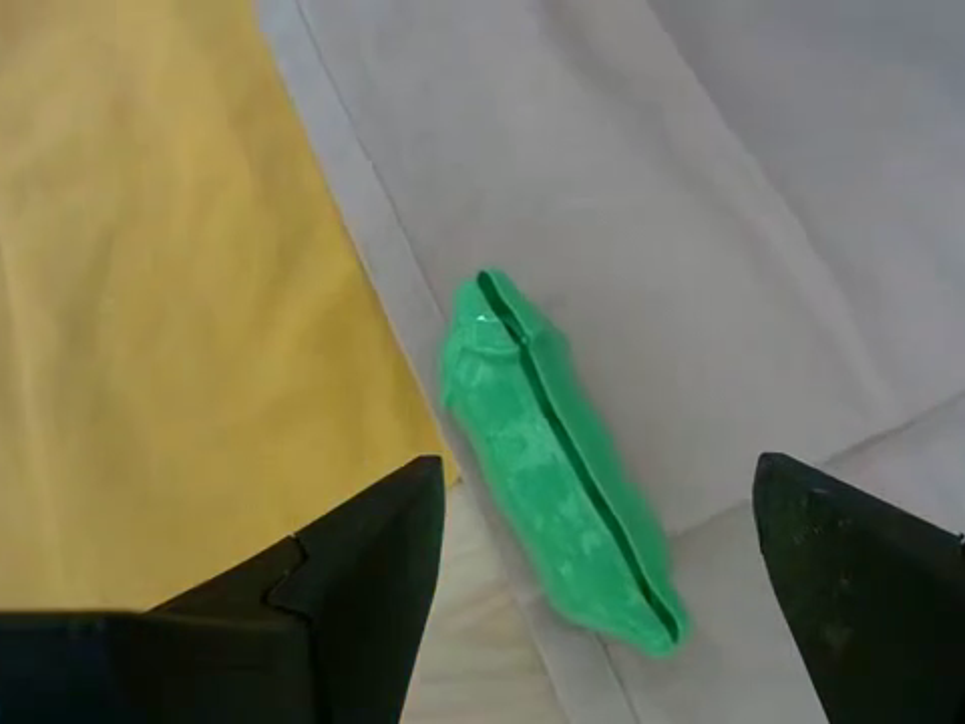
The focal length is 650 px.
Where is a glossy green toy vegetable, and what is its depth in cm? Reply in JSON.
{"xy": [582, 519], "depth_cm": 14.3}
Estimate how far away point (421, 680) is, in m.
0.162
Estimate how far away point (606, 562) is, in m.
0.140
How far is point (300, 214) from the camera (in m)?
0.194
